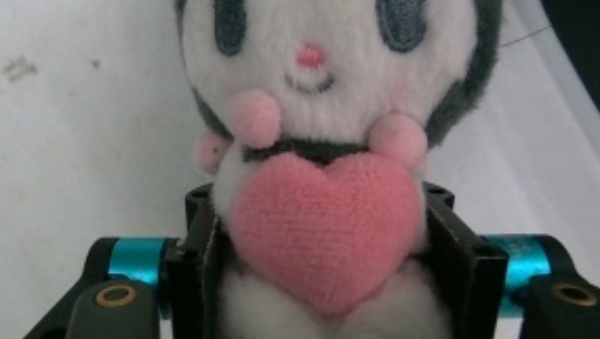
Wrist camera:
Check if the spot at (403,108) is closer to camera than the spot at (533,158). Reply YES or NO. YES.
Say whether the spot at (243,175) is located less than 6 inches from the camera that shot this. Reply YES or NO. YES.
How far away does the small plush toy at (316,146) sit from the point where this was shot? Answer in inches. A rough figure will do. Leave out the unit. 3
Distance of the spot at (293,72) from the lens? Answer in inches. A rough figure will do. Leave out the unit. 3
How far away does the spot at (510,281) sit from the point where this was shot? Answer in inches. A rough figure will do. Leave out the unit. 3
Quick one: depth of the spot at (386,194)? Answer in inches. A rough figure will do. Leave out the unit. 3
